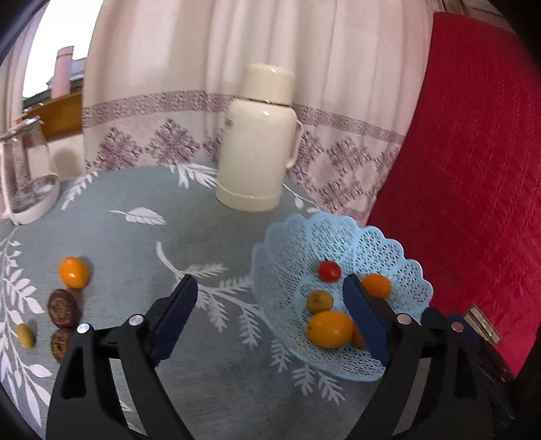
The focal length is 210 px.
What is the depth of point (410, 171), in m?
0.836
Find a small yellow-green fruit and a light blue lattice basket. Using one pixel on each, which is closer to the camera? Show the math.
Small yellow-green fruit: pixel (319, 301), depth: about 19.5 cm
Light blue lattice basket: pixel (389, 250), depth: about 25.2 cm
Depths: 19.5 < 25.2
Answer: small yellow-green fruit
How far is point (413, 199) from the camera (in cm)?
82.3
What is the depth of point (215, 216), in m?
0.326
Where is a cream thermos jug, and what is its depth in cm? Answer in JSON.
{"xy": [259, 139], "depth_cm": 29.9}
